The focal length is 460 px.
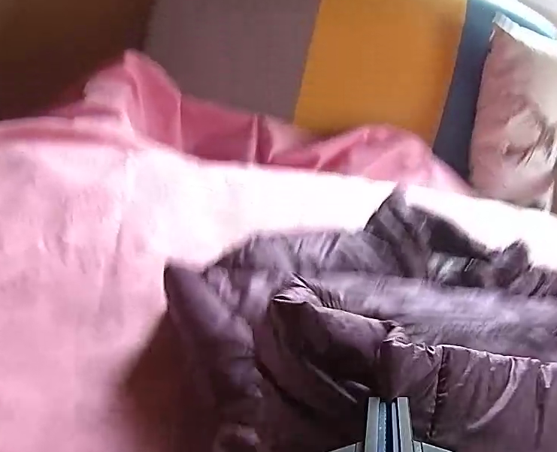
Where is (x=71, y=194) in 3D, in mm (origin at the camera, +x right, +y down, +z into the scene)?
(-197, -35, 408)

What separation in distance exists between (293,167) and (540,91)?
0.675 m

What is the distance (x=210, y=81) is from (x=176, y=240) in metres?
0.717

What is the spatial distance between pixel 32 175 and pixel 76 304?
20.0cm

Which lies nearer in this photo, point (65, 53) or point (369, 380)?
point (369, 380)

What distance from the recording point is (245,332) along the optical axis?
0.240 metres

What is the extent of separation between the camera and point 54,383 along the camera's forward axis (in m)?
0.246

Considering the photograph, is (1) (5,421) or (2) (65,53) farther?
(2) (65,53)

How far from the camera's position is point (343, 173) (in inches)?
38.58

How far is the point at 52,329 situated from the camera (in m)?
0.279

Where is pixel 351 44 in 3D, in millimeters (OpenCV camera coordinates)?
(151, -432, 1035)

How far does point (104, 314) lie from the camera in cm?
29.8

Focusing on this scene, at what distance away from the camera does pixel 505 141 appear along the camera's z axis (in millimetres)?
1069

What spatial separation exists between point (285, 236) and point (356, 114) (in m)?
0.823

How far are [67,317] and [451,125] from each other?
108.1 centimetres

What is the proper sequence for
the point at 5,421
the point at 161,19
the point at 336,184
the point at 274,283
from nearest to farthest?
1. the point at 5,421
2. the point at 274,283
3. the point at 336,184
4. the point at 161,19

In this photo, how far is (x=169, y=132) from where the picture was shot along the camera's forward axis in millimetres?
954

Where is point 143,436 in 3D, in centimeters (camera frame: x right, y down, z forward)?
(-7.8, 10.8, 22.6)

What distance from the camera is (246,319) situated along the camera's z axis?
0.823 ft

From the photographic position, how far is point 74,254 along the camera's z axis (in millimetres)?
342

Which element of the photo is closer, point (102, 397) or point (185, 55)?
point (102, 397)

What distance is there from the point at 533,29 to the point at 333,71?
62.0 centimetres

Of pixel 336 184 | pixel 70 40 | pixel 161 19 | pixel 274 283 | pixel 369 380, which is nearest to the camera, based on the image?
pixel 369 380
